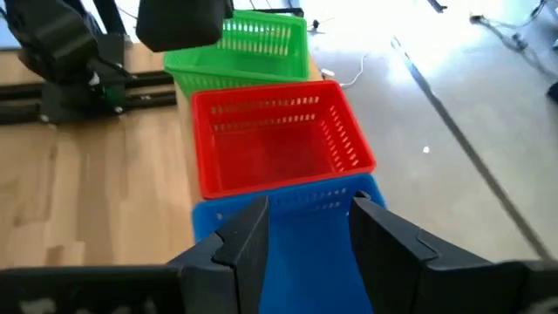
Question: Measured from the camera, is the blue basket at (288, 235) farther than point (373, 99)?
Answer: Nope

